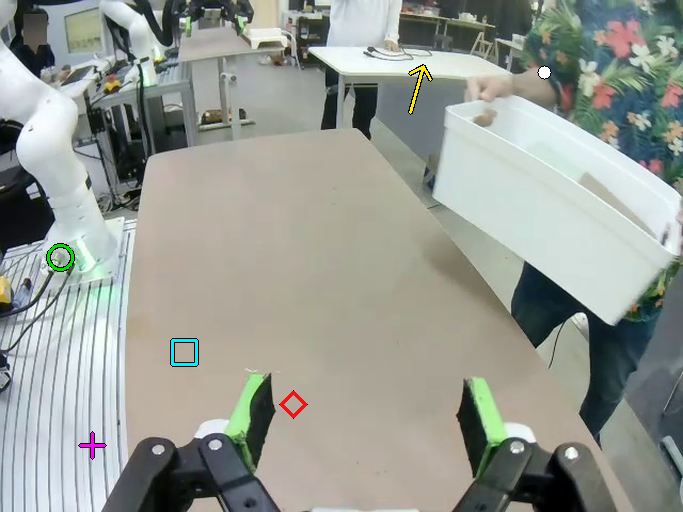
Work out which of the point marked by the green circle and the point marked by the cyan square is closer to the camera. point marked by the cyan square
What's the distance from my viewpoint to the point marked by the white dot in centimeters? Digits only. 57.2
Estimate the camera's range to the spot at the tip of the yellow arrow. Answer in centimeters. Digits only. 182.8
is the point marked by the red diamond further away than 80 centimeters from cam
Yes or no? no
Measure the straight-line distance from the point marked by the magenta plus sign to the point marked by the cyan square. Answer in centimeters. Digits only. 27.3
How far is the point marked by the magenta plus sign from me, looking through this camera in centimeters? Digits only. 50.8
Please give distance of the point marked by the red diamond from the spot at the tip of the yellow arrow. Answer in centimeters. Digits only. 192.1
